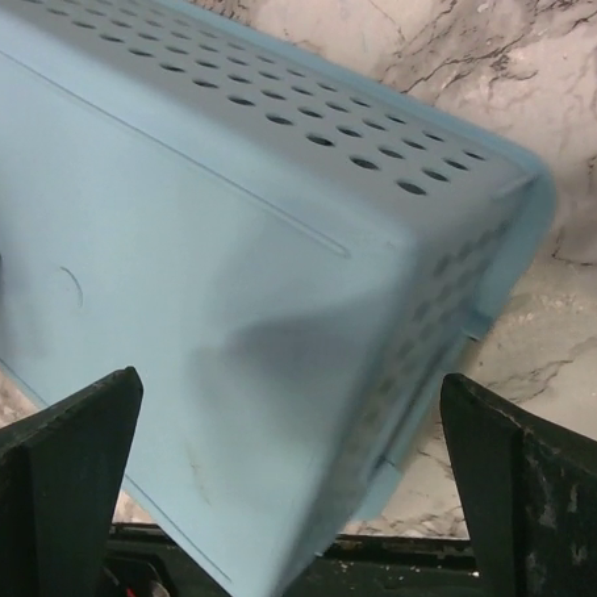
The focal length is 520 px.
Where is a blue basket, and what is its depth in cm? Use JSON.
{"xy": [220, 213], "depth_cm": 14.2}
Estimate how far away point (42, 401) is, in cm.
26.7
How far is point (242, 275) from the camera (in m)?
0.145
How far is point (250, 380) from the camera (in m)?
0.161
